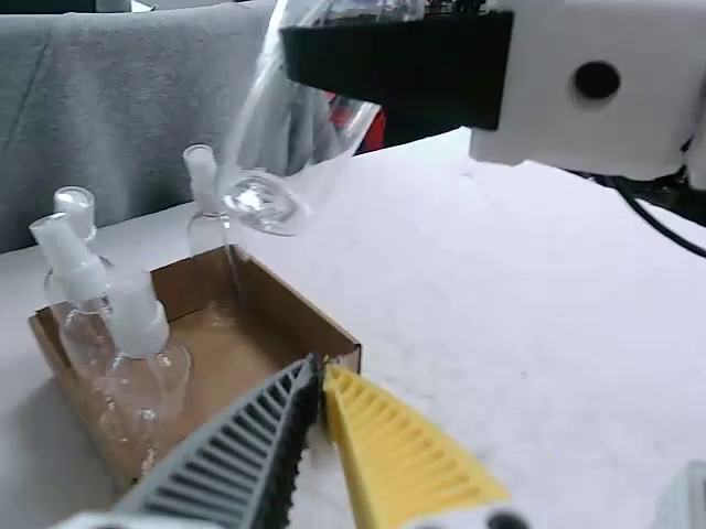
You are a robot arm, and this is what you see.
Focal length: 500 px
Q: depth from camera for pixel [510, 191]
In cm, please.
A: 63.2 cm.
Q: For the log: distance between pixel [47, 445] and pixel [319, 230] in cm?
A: approx 30.9 cm
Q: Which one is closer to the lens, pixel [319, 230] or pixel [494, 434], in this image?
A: It looks like pixel [494, 434] is nearer.
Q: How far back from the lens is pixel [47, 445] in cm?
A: Roughly 30.8 cm from the viewpoint.
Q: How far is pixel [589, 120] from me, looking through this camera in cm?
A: Its depth is about 9.8 cm.
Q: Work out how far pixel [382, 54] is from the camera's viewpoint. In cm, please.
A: About 11.7 cm.
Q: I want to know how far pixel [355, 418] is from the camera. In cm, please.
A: The depth is 10.5 cm.
